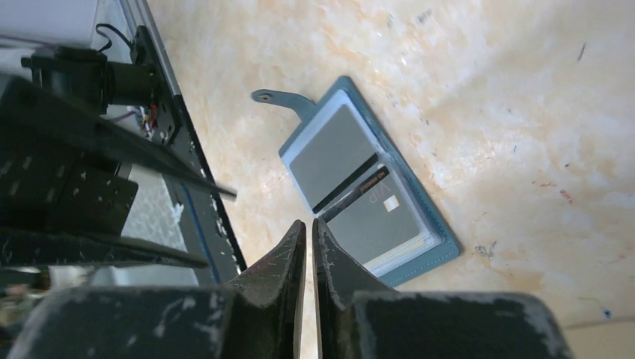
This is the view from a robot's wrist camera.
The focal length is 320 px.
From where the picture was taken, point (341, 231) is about 25.9 cm away.
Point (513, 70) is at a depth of 17.8 cm.
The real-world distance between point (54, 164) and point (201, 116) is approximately 26.1 cm.
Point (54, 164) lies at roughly 17.6 cm from the camera.
